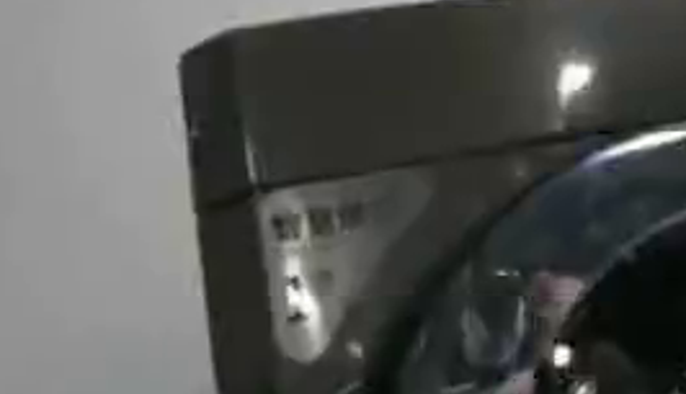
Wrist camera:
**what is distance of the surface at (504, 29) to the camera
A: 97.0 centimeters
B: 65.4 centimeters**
B

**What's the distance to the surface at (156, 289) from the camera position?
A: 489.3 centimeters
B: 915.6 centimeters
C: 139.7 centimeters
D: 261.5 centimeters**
C

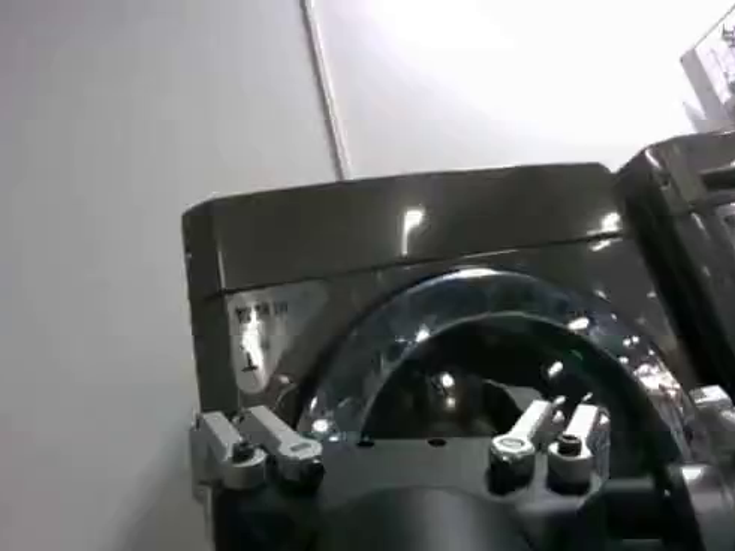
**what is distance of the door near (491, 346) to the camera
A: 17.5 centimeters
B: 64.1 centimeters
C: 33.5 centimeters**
B

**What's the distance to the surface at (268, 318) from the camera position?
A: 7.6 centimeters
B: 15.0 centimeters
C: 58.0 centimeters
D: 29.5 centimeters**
C

